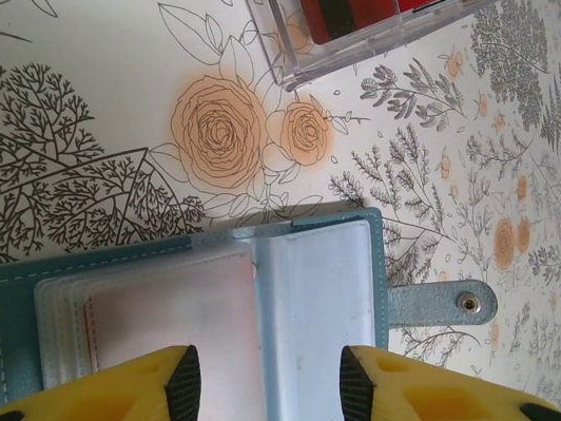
Measure the card holder at (312, 288) to the point at (95, 365), straight line.
a. 3.8 cm b. 8.3 cm c. 2.6 cm d. 5.6 cm
b. 8.3 cm
Range to the card holder at (312, 288)?
a. 61.4 cm b. 31.1 cm c. 8.0 cm d. 15.8 cm
d. 15.8 cm
For my depth test, please say which of the point at (94, 59) and the point at (287, 61) is the farther object.
a. the point at (94, 59) b. the point at (287, 61)
b. the point at (287, 61)
Measured from the camera, is the point at (54, 119) farther than the point at (453, 387)?
a. Yes b. No
a. Yes
If you measured from the camera, would the point at (409, 415) or the point at (95, 365) be closer?
a. the point at (409, 415) b. the point at (95, 365)
a. the point at (409, 415)
Depth reading at the point at (89, 261)?
a. 11.0 cm b. 23.9 cm c. 16.2 cm
a. 11.0 cm
Using depth, how far is the point at (287, 61) from the point at (453, 387)?
a. 13.0 cm b. 60.2 cm c. 28.0 cm d. 6.1 cm
a. 13.0 cm
